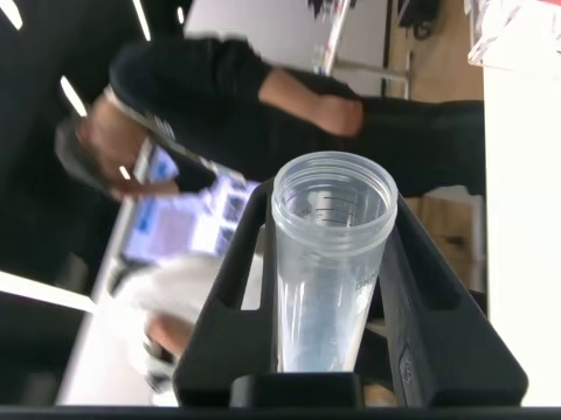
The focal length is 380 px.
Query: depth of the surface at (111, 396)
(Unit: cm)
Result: Approximately 276.1 cm.
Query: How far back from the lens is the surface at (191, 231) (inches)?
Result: Its depth is about 114.9 in.
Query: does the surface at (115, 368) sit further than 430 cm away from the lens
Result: Nope.
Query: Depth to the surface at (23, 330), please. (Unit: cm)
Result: About 361.8 cm from the camera.
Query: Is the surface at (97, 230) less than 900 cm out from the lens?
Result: Yep.
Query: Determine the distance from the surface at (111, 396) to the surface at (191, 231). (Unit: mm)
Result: Just about 1314 mm.
